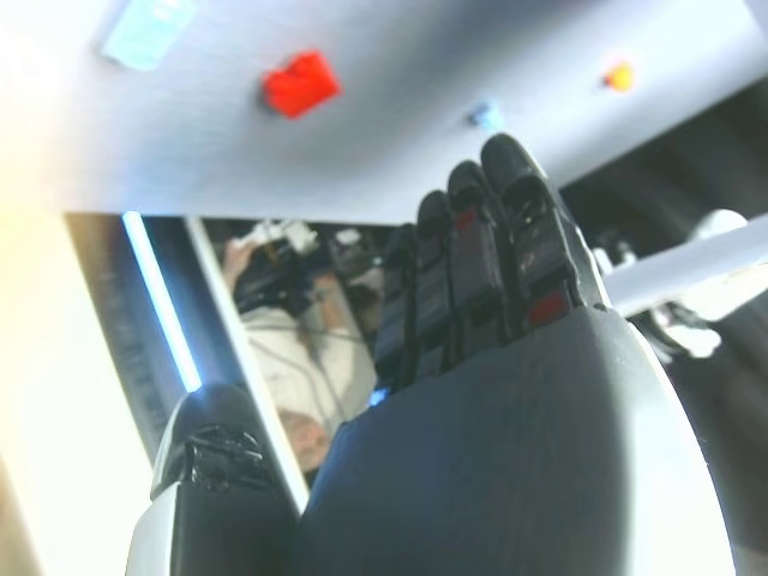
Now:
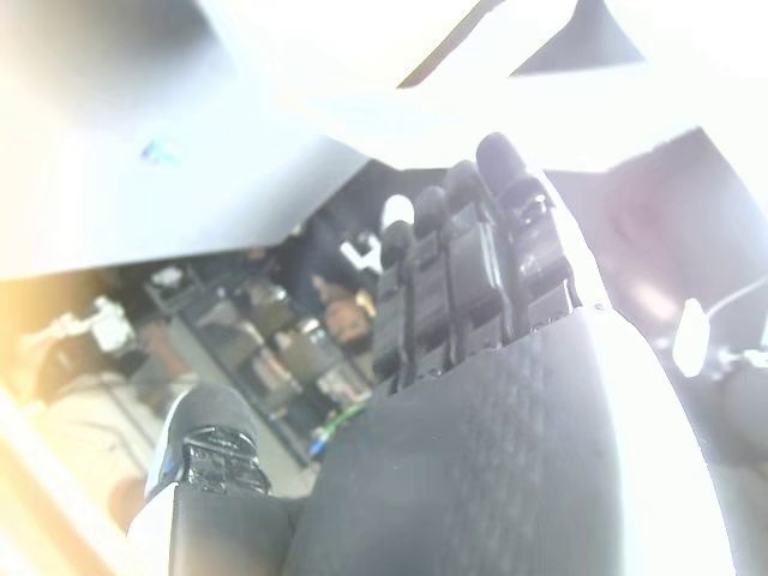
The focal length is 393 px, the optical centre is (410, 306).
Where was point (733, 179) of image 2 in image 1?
out of view
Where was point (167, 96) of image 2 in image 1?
[533, 51]
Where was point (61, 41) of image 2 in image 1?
out of view
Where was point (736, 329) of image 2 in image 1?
out of view
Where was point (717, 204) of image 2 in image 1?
out of view
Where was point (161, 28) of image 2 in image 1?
out of view
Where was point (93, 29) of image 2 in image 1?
out of view
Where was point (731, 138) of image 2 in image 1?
out of view
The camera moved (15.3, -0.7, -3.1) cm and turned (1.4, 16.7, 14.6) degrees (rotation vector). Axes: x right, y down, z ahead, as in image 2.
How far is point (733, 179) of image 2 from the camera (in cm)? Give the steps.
Same point in image 1: out of view, so can't triangulate
Depth by eye ≈ 40.8 cm
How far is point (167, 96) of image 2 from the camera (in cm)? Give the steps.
Same point in image 1: (533, 51)
Lens distortion: small
Corrected for the turn = (533, 51) rotated by (-1.4, -16.7, -14.6) degrees = (351, 62)
Shift in x = 351 - 167 = 184 px
Pixels from centre = 351 - 410 = -59 px
Depth = (focal length × move right - pixels from centre × move ahead) / shift = (393 × 15.3 - (-59) × (-3.1)) / 184 = (6012.9 - 182.9) / 184 = 5830 / 184 = 31.7 cm
